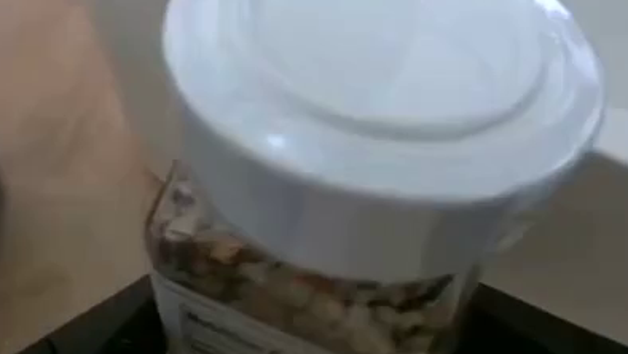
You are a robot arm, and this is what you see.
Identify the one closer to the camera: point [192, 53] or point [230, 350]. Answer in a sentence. When point [192, 53] and point [230, 350] are compared by distance to the camera, the closer is point [192, 53].
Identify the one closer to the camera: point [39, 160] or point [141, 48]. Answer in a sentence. When point [39, 160] and point [141, 48] are compared by distance to the camera, the closer is point [141, 48].
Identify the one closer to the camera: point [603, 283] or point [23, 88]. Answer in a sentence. When point [603, 283] and point [23, 88] are compared by distance to the camera, the closer is point [603, 283].
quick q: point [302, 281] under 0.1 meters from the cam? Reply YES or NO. YES.
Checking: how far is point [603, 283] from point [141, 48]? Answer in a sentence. Measured in 3D, the distance from point [603, 283] to point [141, 48] is 0.115 meters.
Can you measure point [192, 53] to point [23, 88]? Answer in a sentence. A string stretched from point [192, 53] to point [23, 88] would measure 0.165 meters.
